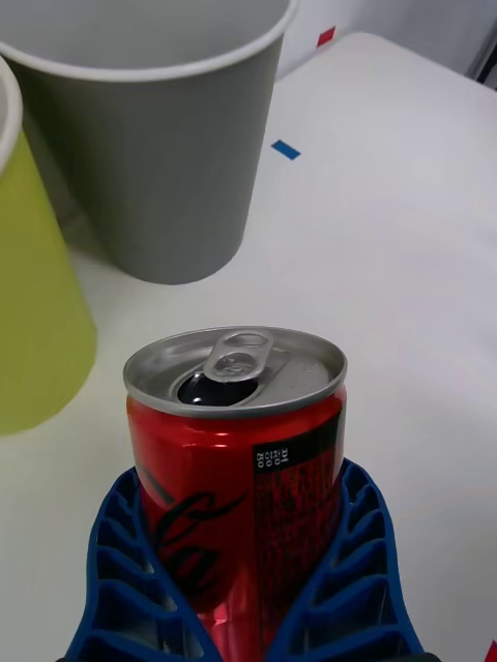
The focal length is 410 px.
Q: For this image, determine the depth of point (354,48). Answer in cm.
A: Roughly 62.8 cm
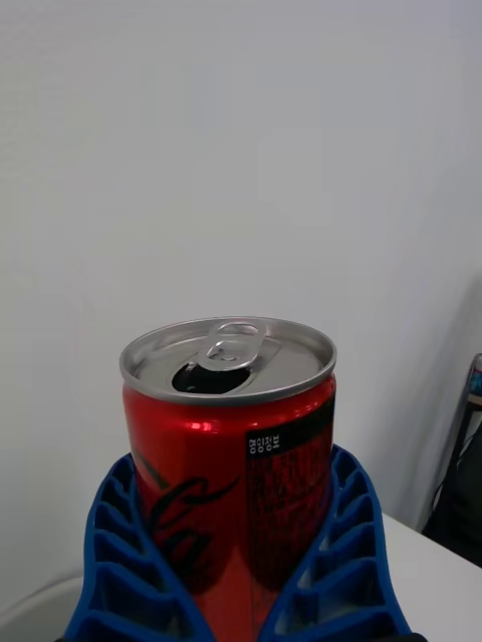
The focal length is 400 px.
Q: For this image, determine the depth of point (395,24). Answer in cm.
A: Roughly 35.8 cm
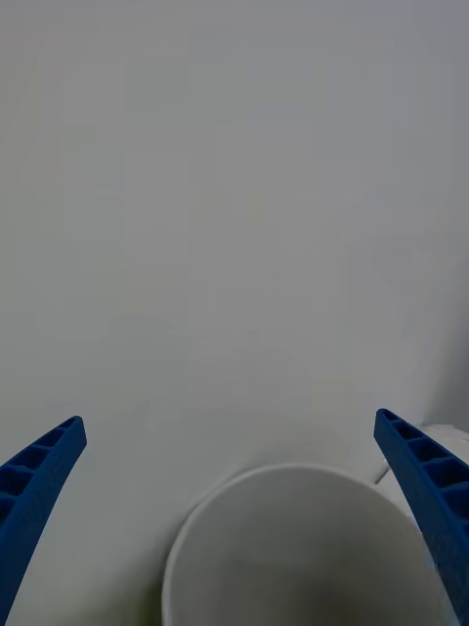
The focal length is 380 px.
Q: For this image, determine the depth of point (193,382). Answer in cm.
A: Roughly 29.4 cm
